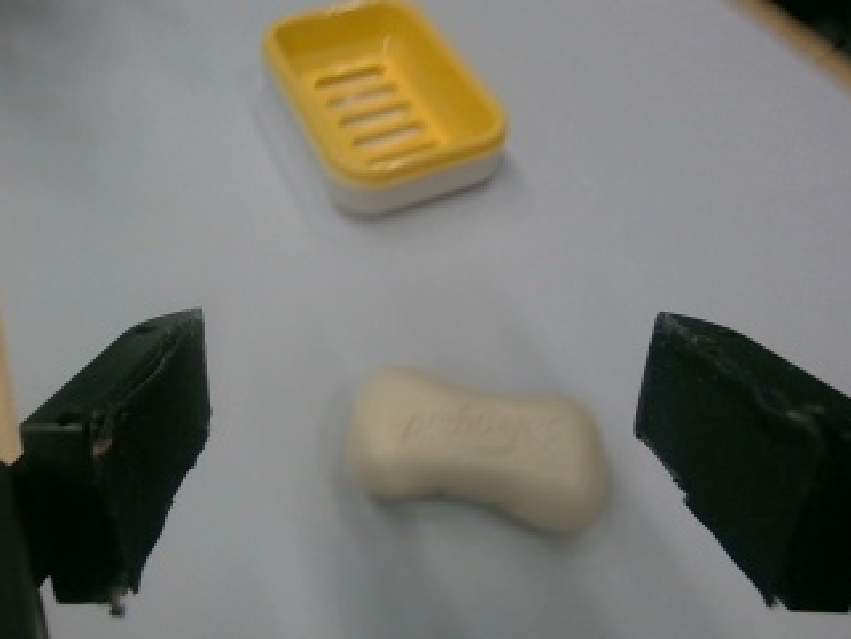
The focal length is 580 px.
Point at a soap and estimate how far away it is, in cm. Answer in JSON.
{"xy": [498, 451], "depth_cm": 19.9}
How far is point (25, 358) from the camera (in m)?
0.244
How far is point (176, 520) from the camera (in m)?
0.213
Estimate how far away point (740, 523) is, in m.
0.074
